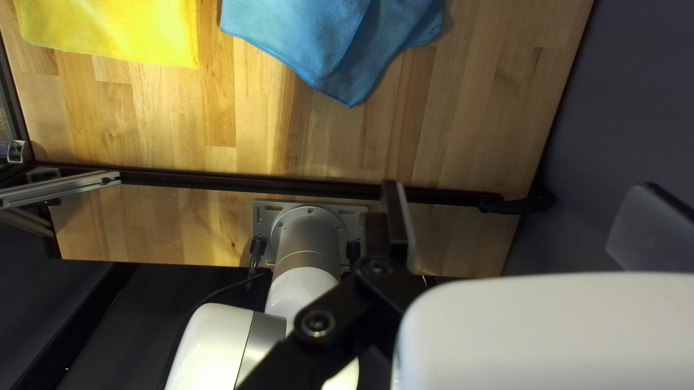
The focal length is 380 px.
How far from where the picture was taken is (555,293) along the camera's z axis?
7.4cm

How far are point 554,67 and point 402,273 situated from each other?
1.876 feet

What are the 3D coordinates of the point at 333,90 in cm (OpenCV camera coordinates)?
(-1.9, -15.1, 52.8)

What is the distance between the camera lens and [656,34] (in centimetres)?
41.8

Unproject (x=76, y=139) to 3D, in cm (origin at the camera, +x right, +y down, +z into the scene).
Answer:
(-38.7, -8.7, 54.7)

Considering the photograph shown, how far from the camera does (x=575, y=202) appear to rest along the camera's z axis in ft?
1.738

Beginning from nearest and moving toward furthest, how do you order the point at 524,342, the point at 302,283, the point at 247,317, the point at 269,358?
the point at 524,342 < the point at 269,358 < the point at 247,317 < the point at 302,283

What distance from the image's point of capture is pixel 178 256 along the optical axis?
2.097ft

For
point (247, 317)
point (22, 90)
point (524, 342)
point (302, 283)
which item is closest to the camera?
point (524, 342)

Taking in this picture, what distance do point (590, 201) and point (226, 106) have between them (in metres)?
0.510

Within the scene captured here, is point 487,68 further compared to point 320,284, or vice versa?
point 487,68

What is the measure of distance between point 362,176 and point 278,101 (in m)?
0.169

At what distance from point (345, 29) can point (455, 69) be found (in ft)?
0.564

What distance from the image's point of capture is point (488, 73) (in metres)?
0.553

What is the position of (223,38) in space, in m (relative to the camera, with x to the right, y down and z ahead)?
(-0.163, -0.214, 0.506)

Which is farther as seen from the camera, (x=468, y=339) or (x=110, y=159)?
(x=110, y=159)

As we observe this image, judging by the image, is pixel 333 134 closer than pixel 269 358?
No

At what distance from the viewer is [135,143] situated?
555 millimetres

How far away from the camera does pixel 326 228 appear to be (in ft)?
1.928

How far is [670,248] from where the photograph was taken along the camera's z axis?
118 millimetres

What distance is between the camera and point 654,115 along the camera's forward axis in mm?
414

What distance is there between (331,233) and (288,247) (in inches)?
3.98

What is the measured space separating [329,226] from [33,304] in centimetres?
70.4
